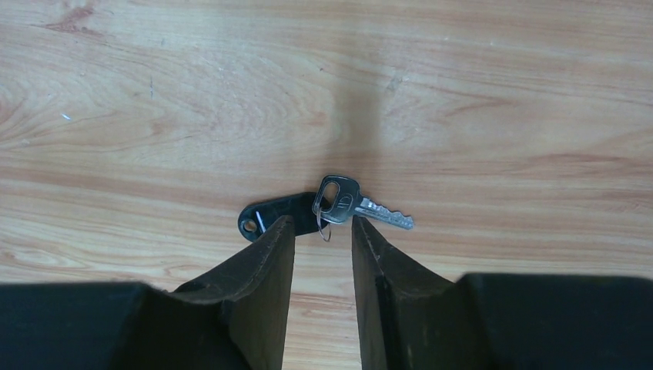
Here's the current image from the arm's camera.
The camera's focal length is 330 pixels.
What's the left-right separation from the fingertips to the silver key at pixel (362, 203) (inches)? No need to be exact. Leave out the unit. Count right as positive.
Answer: +1
